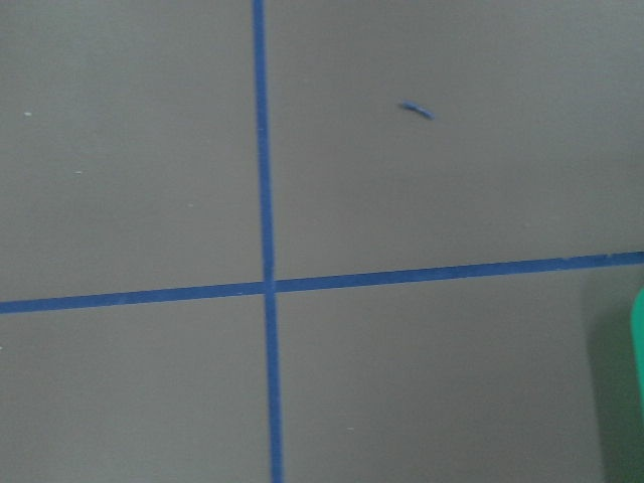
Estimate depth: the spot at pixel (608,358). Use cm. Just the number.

35.9

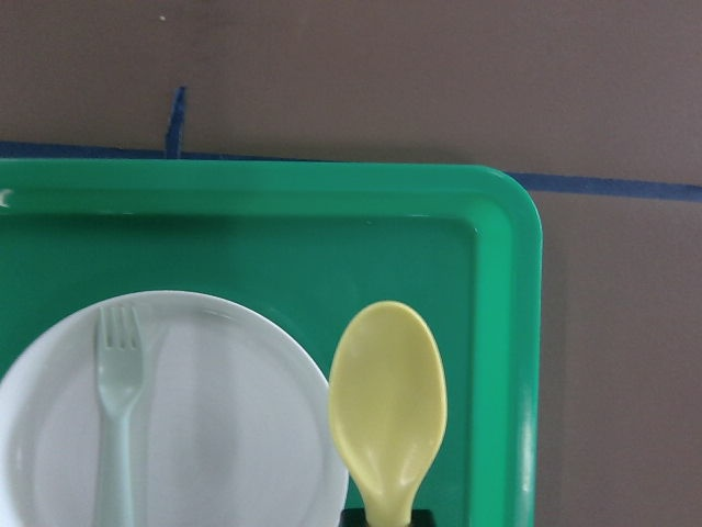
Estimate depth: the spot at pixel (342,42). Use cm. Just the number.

28.0

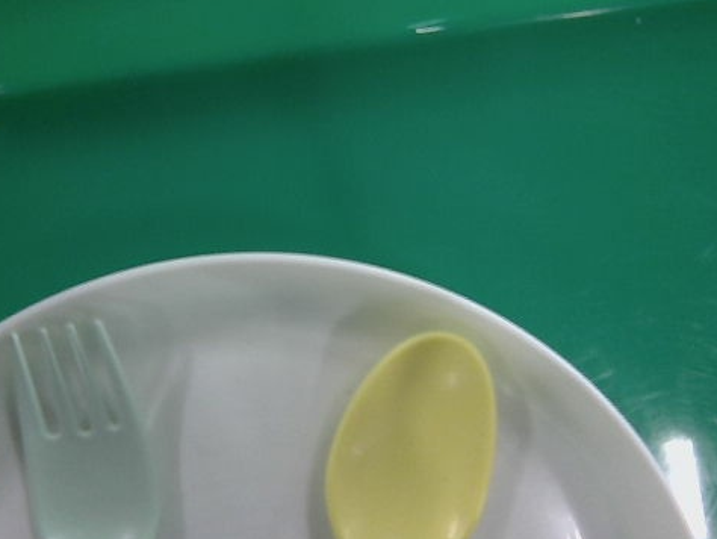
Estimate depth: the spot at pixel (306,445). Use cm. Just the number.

15.0

